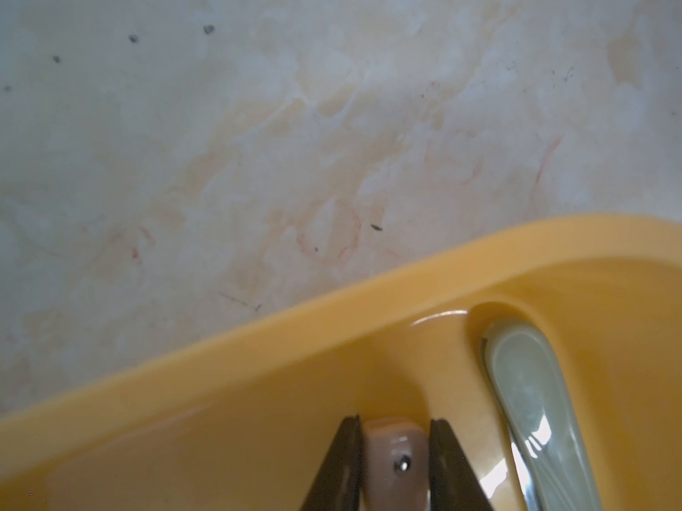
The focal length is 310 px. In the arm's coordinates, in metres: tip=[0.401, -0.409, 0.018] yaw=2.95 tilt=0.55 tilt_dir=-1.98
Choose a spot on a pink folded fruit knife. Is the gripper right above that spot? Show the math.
Pink folded fruit knife: at (395, 445)
Going straight down, the gripper lands at: (381, 419)
Offset right in the picture ≈ 0.001 m
Offset up in the picture ≈ 0.002 m
Picture right, in the arm's axes = (cos(yaw), sin(yaw)) = (cos(2.95), sin(2.95)) = (-0.982, 0.190)
Picture up, in the arm's axes = (-sin(yaw), cos(yaw)) = (-0.190, -0.982)
Move = offset right × picture right + offset up × picture up = 0.001 × (-0.982, 0.190) + 0.002 × (-0.190, -0.982) = (-0.001, -0.002) m
Goal = tip + move = (0.401, -0.409) + (-0.001, -0.002) = (0.400, -0.411) m
Length of the move = √((-0.001)² + (-0.002)²) = 0.002 m
Lined up (within 0.02 m)? 0.002 < 0.02, so yes
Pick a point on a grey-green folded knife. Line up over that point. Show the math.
Grey-green folded knife: at (533, 409)
Going straight down, the gripper lands at: (381, 419)
Offset right in the picture ≈ 0.039 m
Offset up in the picture ≈ 0.008 m
Picture right, in the arm's axes = (cos(yaw), sin(yaw)) = (cos(2.95), sin(2.95)) = (-0.982, 0.190)
Picture up, in the arm's axes = (-sin(yaw), cos(yaw)) = (-0.190, -0.982)
Move = offset right × picture right + offset up × picture up = 0.039 × (-0.982, 0.190) + 0.008 × (-0.190, -0.982) = (-0.040, 0.000) m
Goal = tip + move = (0.401, -0.409) + (-0.040, 0.000) = (0.361, -0.409) m
Length of the move = √((-0.040)² + 0.000²) = 0.040 m
Lined up before moving (within 0.02 m)? 0.040 ≥ 0.02, so no
